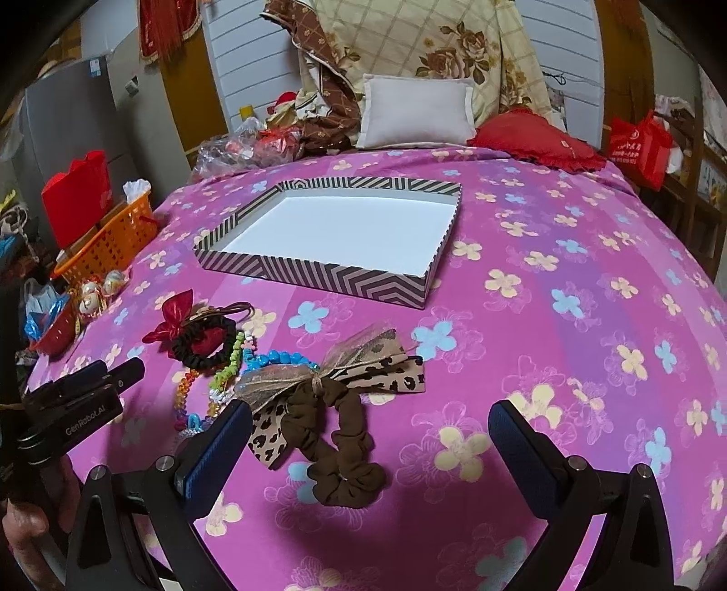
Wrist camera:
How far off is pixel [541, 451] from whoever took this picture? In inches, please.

2.6 in

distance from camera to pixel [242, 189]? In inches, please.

24.0 in

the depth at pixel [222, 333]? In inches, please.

9.9 in

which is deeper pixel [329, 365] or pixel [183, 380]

pixel [183, 380]

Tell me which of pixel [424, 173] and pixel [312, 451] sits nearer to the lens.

pixel [312, 451]

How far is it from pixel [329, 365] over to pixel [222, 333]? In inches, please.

5.5 in

